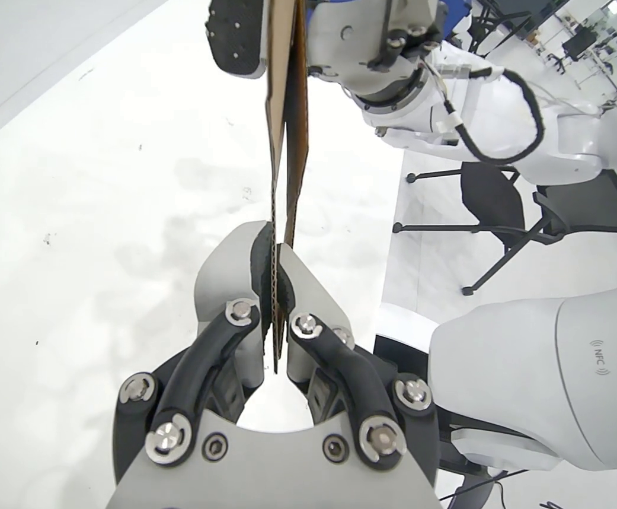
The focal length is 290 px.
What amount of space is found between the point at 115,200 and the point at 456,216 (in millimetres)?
2102

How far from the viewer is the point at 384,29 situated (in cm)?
16.9

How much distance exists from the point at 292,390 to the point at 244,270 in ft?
1.041

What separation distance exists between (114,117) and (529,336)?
64.3 centimetres

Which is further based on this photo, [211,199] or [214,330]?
[211,199]

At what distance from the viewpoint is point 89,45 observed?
110.7cm

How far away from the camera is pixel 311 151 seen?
21.34 inches

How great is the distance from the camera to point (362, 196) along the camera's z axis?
568mm

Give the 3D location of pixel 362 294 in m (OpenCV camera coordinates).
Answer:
(0.088, 0.066, 0.484)

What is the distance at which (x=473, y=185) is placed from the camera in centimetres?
141.1

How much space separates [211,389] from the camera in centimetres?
7.2

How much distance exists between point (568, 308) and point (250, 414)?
42.6cm

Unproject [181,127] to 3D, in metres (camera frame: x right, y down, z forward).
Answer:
(-0.197, -0.199, 0.417)

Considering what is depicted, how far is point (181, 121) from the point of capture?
0.421m

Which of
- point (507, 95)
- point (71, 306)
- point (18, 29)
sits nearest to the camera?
point (507, 95)

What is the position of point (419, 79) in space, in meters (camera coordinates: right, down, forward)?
(0.088, -0.140, 0.230)

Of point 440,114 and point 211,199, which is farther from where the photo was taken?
point 211,199

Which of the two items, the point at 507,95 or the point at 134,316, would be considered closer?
the point at 507,95

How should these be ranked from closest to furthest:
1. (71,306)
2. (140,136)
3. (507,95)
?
(507,95) < (71,306) < (140,136)

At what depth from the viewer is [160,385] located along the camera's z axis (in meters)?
0.072

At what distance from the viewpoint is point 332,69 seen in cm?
19.8

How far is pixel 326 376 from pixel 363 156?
59.9 centimetres

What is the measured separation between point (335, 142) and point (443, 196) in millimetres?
1690
